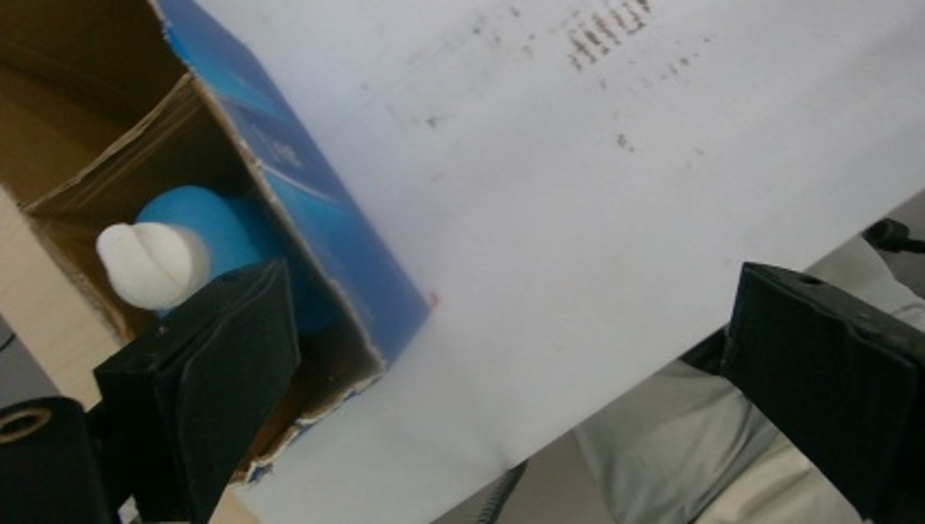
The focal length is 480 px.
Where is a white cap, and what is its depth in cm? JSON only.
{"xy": [151, 254], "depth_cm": 17.0}
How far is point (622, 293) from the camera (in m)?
0.364
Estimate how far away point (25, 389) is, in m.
1.084
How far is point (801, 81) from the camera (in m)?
0.352
